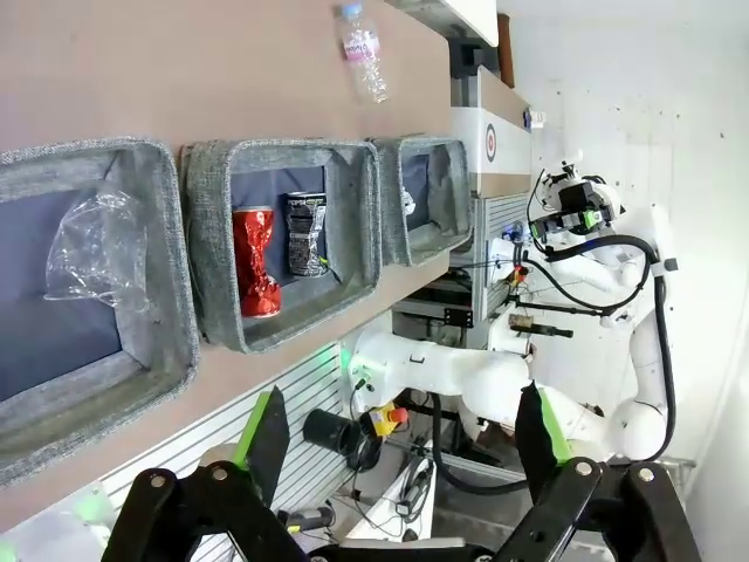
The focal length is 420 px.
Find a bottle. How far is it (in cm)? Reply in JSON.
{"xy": [359, 38], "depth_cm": 57.5}
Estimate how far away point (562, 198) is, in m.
0.71
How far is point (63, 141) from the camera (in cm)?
28.3
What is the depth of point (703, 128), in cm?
258.0
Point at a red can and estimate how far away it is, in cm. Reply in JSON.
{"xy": [251, 221], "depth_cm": 44.2}
